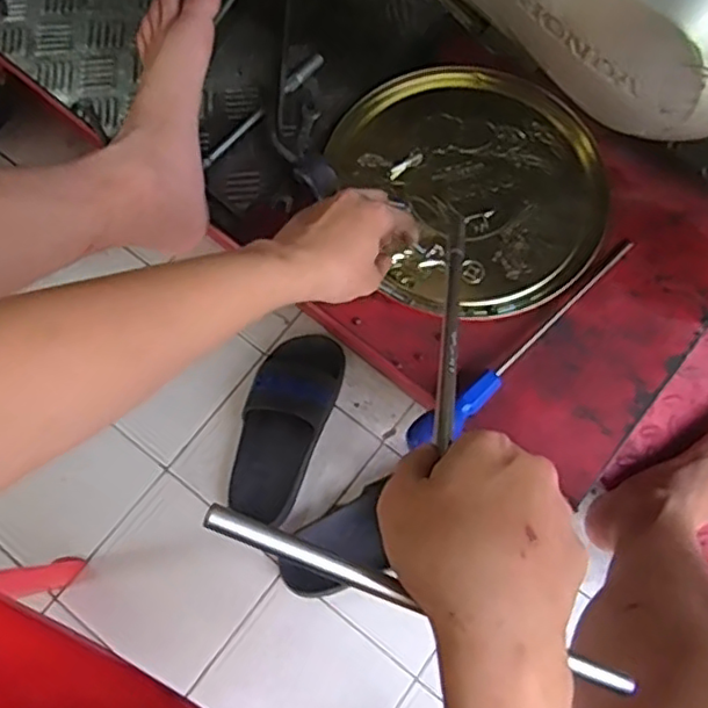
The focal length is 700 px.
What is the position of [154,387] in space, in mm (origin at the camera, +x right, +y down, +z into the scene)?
(-107, 18, 380)

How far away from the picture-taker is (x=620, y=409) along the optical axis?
595mm

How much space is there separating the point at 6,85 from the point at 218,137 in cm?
54.1

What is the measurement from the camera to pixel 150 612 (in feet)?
2.78

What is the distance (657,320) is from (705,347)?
0.21 metres

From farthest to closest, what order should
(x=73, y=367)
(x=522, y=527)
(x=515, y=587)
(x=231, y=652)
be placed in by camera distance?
(x=231, y=652), (x=73, y=367), (x=522, y=527), (x=515, y=587)

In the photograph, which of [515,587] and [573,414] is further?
[573,414]

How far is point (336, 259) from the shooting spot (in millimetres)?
482

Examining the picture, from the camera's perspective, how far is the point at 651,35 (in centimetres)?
37.8

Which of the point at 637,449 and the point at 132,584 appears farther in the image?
the point at 132,584

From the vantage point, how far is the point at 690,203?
0.66 meters

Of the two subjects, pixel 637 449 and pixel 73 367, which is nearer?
pixel 73 367

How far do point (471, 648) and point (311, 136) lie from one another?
0.55 metres

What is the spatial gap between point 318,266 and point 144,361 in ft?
0.51

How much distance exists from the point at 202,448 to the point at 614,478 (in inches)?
19.65

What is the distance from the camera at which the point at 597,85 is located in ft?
1.33

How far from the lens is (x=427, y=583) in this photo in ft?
0.83

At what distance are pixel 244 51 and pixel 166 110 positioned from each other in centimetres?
19.4

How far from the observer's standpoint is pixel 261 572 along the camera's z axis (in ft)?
2.82

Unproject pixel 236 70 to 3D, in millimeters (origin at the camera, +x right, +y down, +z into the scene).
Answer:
(-120, -289, 718)

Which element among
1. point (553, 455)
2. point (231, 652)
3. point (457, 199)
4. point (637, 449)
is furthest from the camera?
point (231, 652)

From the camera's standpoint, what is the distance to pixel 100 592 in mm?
850

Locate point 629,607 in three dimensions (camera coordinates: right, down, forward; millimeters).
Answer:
(175, 161, 448)
